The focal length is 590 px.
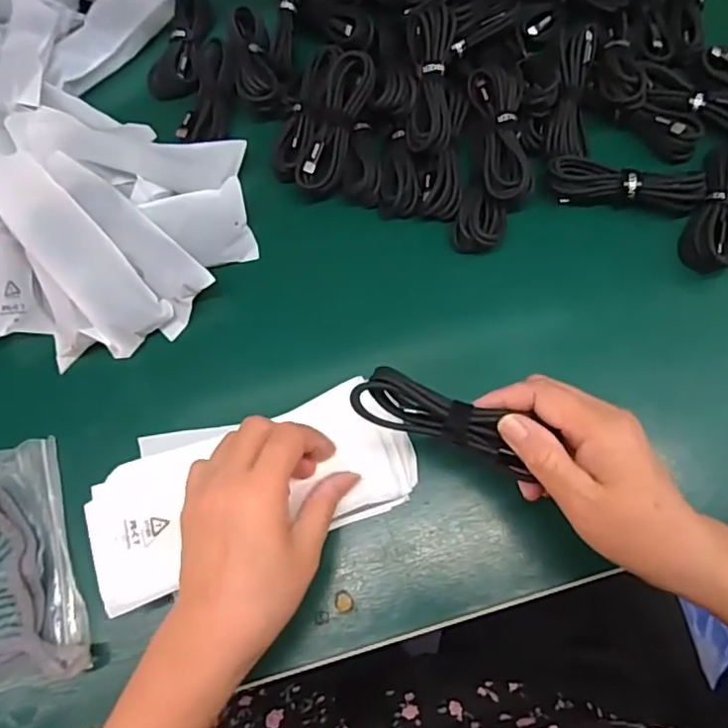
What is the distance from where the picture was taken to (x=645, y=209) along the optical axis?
0.439 metres

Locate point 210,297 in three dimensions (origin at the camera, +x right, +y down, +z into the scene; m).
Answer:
(-0.113, -0.049, 0.434)

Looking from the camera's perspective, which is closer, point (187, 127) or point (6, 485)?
point (6, 485)

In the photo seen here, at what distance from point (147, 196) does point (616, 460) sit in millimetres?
364

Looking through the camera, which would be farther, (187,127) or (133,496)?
(187,127)

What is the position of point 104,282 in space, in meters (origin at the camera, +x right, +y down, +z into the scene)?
(-0.180, -0.057, 0.410)

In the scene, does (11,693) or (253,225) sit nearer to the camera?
(11,693)

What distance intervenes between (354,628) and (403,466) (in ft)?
0.331

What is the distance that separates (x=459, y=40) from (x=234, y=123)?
0.634ft

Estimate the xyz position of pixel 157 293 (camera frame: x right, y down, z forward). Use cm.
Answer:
(-14.6, -5.0, 41.9)

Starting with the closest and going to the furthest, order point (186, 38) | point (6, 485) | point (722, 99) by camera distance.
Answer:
point (6, 485)
point (722, 99)
point (186, 38)

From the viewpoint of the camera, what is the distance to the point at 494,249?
446mm

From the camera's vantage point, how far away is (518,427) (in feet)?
1.018

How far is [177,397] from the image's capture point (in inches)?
17.10

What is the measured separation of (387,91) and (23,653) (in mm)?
444

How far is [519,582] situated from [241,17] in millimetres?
493

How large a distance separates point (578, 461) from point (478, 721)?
0.170 m

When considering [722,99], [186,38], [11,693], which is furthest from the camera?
[186,38]

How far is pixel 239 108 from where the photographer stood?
48.3cm

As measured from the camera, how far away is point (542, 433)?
0.998 feet

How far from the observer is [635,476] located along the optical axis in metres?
0.284

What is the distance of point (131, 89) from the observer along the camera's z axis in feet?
1.703

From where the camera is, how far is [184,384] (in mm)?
435
